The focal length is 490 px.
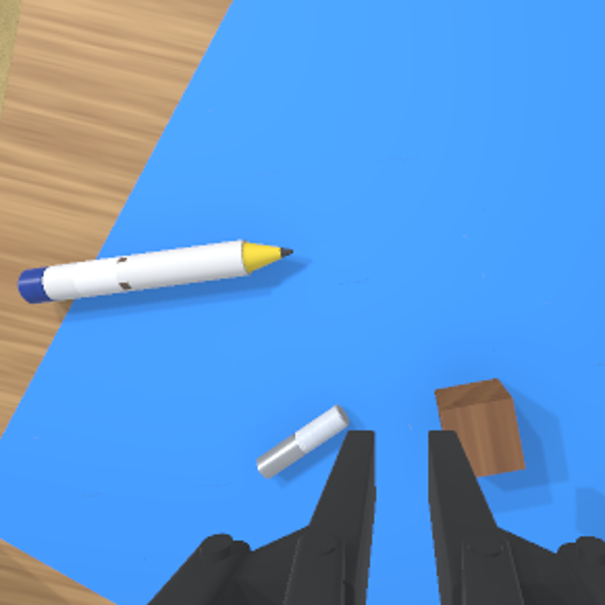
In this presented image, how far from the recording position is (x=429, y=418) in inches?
8.65

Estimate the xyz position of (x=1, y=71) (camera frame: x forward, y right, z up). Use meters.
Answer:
(1.073, -0.586, 0.465)

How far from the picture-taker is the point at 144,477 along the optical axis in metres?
0.249

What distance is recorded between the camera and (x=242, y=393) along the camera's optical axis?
235mm

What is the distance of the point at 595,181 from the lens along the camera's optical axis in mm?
193

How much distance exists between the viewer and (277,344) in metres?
0.229

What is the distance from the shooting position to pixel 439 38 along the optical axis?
0.200 m

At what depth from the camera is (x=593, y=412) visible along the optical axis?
0.205 m

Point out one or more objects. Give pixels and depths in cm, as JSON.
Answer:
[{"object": "battery", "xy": [302, 441], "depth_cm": 22.1}, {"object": "cube", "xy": [483, 425], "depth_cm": 18.7}, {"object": "marker", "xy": [146, 271], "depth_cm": 22.1}]

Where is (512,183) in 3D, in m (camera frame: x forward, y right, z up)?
(0.201, 0.093, 0.052)

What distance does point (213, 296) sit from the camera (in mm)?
233
